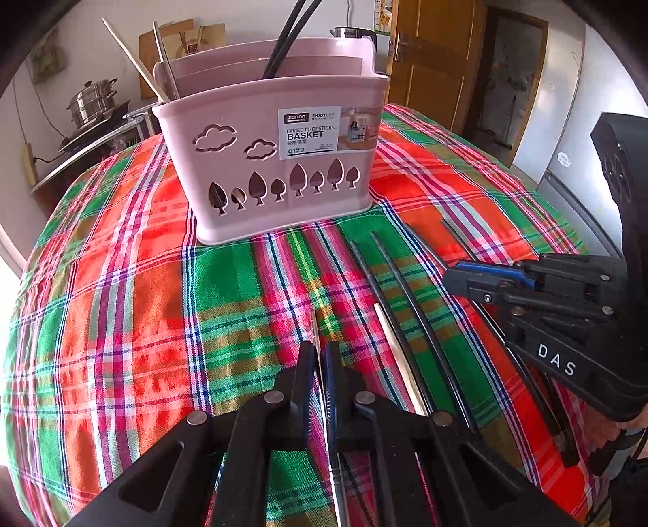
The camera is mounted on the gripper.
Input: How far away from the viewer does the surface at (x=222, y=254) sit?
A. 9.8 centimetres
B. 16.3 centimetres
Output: B. 16.3 centimetres
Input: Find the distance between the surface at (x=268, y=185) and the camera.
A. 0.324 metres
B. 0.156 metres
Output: B. 0.156 metres
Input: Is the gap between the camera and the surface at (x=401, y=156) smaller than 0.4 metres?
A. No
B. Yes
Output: B. Yes
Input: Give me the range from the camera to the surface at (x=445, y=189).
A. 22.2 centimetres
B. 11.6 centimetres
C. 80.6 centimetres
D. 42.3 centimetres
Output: A. 22.2 centimetres
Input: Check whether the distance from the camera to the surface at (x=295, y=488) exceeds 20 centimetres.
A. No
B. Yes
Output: A. No
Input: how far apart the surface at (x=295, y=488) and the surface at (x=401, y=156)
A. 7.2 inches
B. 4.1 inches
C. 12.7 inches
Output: C. 12.7 inches
